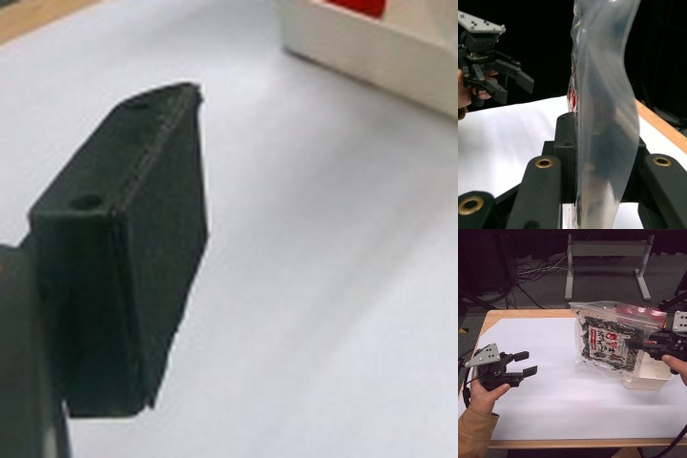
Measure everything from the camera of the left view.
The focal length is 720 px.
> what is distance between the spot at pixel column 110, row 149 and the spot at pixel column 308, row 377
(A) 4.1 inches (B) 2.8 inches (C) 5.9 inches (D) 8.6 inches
D
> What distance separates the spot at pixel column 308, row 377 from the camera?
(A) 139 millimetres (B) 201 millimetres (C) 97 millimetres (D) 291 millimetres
D
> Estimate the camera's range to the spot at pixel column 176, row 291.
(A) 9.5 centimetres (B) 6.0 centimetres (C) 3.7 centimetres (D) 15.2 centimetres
A
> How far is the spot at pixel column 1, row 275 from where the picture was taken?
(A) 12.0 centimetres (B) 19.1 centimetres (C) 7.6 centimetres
C
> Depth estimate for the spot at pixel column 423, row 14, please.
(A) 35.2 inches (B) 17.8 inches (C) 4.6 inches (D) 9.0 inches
B
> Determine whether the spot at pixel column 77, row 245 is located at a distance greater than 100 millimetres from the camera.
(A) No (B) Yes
A
